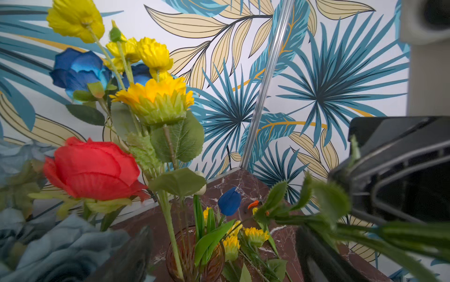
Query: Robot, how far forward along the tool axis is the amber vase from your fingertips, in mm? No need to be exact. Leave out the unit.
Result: 85
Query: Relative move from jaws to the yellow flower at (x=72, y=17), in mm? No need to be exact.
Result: left 182, up 126, forward 168
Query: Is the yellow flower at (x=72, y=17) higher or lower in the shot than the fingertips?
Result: higher
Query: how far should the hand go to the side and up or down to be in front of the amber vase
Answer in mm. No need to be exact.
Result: left 19, down 218
